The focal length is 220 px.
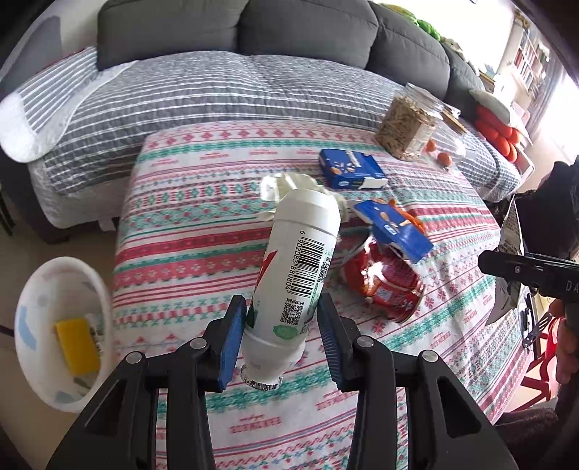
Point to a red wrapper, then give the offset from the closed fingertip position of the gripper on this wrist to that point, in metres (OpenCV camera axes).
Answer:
(384, 286), offset (0.092, 0.004, 0.055)

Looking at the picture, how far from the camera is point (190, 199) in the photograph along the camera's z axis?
235 mm

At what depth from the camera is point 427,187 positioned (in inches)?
13.87

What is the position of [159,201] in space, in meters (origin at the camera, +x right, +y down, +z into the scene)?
(-0.144, -0.049, 0.226)

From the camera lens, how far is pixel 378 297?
7.10 inches

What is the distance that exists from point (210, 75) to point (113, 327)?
45.9 centimetres

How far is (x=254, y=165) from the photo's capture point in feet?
0.937

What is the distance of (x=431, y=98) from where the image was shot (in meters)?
0.278

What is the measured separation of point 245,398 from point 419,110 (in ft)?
1.624

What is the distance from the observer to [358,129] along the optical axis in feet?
1.385

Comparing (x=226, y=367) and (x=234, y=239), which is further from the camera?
(x=234, y=239)

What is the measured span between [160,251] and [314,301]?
16.2cm

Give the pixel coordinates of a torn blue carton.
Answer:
[391, 228]

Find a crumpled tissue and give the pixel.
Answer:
(290, 188)

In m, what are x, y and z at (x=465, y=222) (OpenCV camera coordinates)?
(0.357, -0.043, 0.327)

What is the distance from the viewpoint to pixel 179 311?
6.69 inches

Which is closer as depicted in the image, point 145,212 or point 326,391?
point 326,391

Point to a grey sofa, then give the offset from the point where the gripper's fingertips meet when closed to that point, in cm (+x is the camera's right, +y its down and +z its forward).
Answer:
(253, 83), offset (-6.1, -36.5, 23.9)

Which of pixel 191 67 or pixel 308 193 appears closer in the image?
pixel 308 193

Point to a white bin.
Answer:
(62, 325)

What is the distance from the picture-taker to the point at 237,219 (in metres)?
0.233

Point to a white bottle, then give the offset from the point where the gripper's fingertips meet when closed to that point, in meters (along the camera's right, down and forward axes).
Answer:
(300, 268), offset (0.009, -0.023, -0.024)

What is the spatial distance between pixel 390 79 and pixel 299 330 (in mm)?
1168
